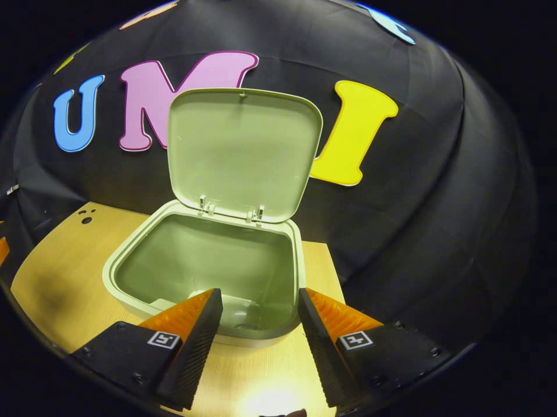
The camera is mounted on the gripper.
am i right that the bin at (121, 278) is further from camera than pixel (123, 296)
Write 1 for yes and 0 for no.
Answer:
1
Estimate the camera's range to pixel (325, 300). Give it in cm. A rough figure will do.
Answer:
It's about 12 cm away.
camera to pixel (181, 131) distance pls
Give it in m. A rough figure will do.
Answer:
Close to 0.19 m.
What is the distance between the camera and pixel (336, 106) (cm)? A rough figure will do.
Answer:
That's 32 cm.
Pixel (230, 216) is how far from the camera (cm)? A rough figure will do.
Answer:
Roughly 27 cm from the viewpoint.
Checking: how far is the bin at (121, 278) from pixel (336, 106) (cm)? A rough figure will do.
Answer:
Close to 47 cm.
